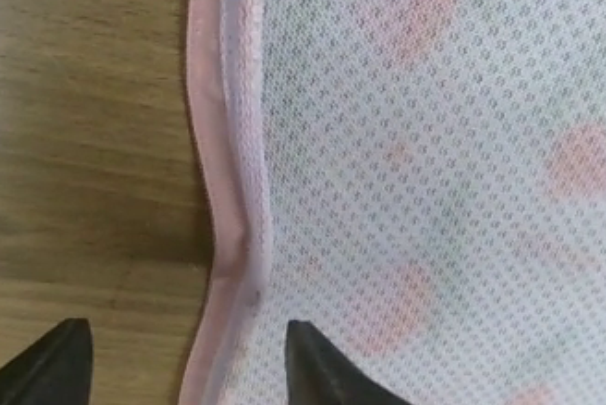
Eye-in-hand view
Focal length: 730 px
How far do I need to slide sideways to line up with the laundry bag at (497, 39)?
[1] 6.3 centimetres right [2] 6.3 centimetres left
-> 1
